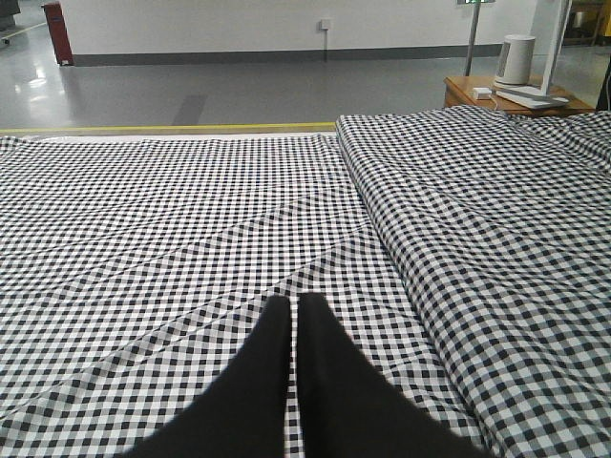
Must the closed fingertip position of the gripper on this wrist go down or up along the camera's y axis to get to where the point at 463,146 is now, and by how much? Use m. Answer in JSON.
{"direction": "up", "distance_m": 0.187}

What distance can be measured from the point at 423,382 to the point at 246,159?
0.846 metres

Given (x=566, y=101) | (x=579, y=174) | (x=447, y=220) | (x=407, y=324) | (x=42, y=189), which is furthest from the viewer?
(x=566, y=101)

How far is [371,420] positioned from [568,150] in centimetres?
136.0

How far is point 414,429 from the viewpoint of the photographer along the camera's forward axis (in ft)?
0.207

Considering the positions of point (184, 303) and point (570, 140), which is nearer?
point (184, 303)

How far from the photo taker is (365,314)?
0.766m

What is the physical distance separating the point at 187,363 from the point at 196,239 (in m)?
0.332

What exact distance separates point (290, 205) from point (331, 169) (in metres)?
0.229

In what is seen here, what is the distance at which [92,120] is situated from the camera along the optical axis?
11.027ft

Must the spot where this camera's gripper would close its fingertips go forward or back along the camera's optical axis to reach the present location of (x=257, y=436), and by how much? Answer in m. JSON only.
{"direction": "back", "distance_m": 0.060}

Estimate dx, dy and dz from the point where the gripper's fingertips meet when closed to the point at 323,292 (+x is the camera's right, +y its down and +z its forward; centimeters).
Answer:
(4.7, 11.3, 69.7)

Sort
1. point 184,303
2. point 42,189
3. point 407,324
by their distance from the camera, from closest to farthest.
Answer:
point 407,324, point 184,303, point 42,189

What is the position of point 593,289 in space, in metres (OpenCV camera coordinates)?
(0.414, 0.110, 0.660)

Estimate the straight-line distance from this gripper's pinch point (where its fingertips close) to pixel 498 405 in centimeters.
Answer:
51.1

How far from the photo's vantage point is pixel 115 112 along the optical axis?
3.488 metres

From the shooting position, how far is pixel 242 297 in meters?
0.804

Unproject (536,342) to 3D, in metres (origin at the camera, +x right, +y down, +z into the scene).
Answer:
(0.299, 0.164, 0.590)

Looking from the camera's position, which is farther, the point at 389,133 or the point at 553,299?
the point at 389,133

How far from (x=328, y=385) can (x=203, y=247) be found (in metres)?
0.887

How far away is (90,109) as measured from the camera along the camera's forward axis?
3588mm

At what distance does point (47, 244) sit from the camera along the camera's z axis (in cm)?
96.7

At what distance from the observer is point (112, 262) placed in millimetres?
903

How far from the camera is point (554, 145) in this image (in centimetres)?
112.3

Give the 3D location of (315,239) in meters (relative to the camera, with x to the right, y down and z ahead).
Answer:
(0.040, 0.061, 0.960)

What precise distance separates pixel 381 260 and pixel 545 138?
1.976ft

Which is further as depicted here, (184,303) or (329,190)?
(329,190)
